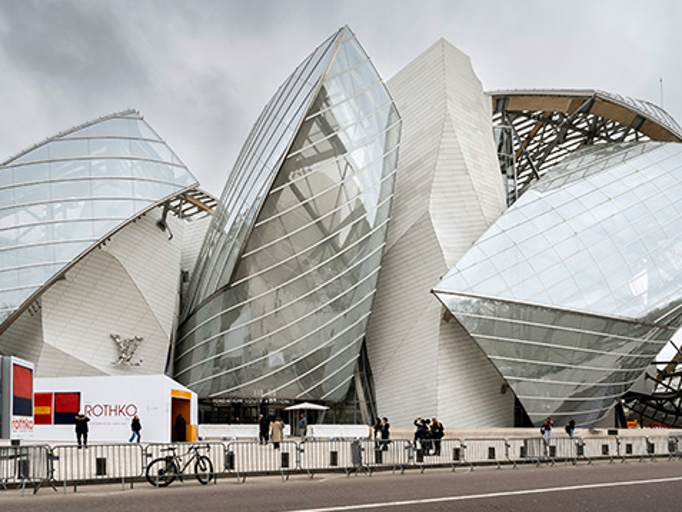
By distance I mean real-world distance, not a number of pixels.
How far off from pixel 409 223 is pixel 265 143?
9.38 metres

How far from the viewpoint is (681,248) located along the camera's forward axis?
33.7m

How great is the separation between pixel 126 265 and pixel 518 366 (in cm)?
2131

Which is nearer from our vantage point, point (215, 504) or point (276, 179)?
point (215, 504)

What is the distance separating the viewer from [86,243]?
28.4 meters

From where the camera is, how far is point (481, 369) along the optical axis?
106ft

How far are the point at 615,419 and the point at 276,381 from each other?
27.0 metres

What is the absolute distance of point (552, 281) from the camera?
30661 millimetres

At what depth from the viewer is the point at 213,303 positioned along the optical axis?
31.4 metres

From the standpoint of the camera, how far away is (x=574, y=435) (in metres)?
30.3

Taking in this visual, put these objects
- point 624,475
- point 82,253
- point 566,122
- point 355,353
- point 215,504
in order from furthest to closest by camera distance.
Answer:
point 566,122
point 355,353
point 82,253
point 624,475
point 215,504

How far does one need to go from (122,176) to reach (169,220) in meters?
9.15

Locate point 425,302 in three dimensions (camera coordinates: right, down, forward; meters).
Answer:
(4.58, 2.62, 33.06)

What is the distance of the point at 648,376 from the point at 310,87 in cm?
3246

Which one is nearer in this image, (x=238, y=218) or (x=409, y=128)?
(x=238, y=218)

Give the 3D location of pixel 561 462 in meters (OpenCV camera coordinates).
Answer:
(7.96, 7.53, 21.59)

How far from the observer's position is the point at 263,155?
1246 inches

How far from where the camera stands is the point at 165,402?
75.6ft

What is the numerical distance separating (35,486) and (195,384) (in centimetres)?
1987

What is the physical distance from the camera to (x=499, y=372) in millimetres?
30460

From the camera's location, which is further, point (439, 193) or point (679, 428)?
point (679, 428)

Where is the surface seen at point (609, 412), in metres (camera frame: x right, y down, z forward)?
(18.11, 10.67, 40.73)

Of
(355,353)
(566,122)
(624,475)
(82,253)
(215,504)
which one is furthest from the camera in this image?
(566,122)
